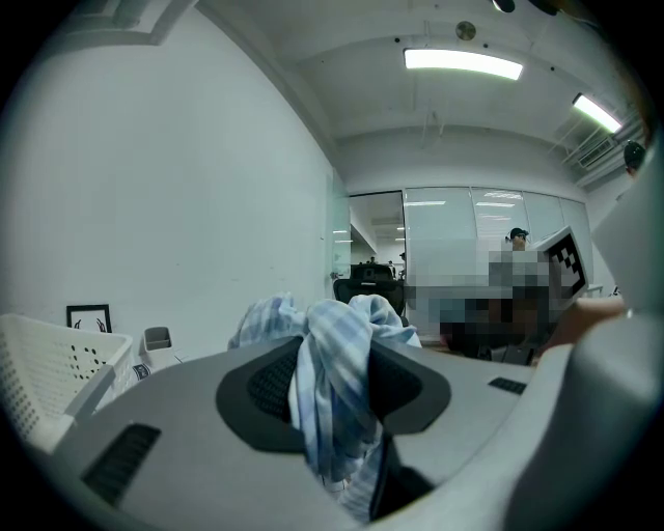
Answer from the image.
Depth-wise, the spot at pixel 423,146 exceeds the spot at pixel 230,248 by 4.4 feet.
The distance between the lens and the spot at pixel 391,161 is 7.3 feet.
Of the pair the spot at pixel 278,186 and the spot at pixel 376,173, the one farther out is the spot at pixel 376,173.
The spot at pixel 415,236 has a depth from the camera of 7.1 feet.
Measured in 3D, the distance from the spot at pixel 278,186 to the spot at pixel 376,173 is 6.4 feet.
The depth of the spot at pixel 435,248 is 6.7 feet.
